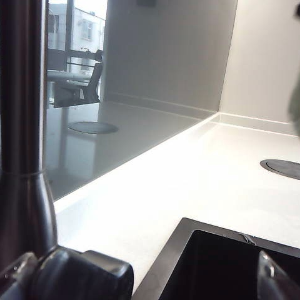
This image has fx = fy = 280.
The lateral move that lines the hand up with the dark lever knob at [80, 274] is 3 cm left.
Measured left/right from the fingertips, the faucet column at [21, 124] sits 8 cm left.
Along the tool axis, the faucet column at [21, 124] sits beyond the tool tip by 8 cm.
Aiming the end effector at the dark lever knob at [80, 274] requires, in the camera image, a move down.
